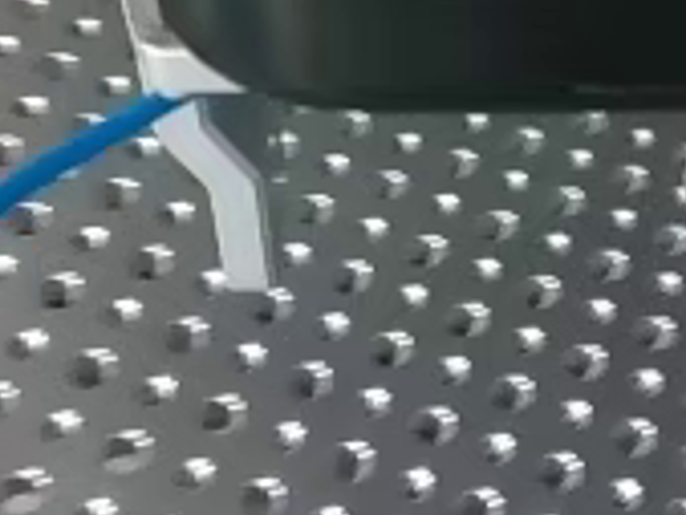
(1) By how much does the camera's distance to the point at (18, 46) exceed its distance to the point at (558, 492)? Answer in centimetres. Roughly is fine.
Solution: Seen from the camera, the point at (18, 46) lies further off than the point at (558, 492) by about 4 centimetres.
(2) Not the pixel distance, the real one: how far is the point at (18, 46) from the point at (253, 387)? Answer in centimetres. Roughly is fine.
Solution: As the crow flies, the point at (18, 46) to the point at (253, 387) is 11 centimetres.
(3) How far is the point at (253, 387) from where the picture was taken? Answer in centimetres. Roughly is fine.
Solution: The camera sees the point at (253, 387) at a depth of 26 centimetres.
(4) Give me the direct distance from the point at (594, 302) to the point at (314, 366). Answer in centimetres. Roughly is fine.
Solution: The point at (594, 302) and the point at (314, 366) sit about 7 centimetres from each other.
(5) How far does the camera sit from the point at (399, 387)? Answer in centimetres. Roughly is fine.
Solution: The camera is separated from the point at (399, 387) by 27 centimetres.
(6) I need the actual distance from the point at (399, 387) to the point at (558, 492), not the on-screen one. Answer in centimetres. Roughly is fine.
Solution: The segment joining the point at (399, 387) and the point at (558, 492) has a length of 4 centimetres.
